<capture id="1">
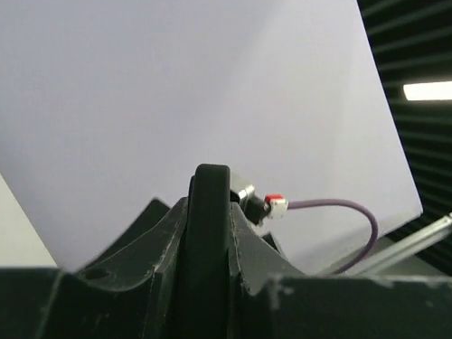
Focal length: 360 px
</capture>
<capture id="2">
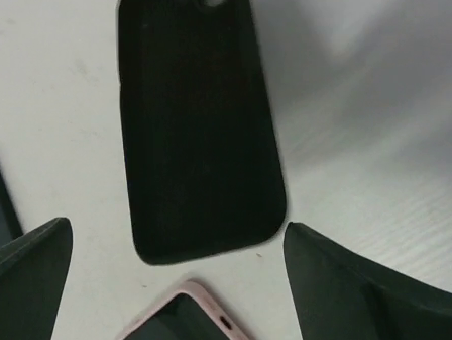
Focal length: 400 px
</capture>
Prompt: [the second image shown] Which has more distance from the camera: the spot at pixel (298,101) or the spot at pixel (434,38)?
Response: spot at pixel (298,101)

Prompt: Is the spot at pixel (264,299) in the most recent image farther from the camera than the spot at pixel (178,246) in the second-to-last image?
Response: Yep.

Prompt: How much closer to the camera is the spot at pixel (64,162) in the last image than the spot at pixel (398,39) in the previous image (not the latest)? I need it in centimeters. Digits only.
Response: 225.1

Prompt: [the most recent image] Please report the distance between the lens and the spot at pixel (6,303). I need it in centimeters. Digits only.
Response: 8.9

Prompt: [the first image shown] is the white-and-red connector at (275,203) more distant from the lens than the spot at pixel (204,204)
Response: Yep.

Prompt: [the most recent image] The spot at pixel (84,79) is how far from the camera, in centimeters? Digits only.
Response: 26.0

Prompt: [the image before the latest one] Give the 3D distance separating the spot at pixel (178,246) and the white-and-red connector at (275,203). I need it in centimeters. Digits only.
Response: 24.4

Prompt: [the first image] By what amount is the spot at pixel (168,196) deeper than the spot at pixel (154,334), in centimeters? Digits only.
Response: 80.2

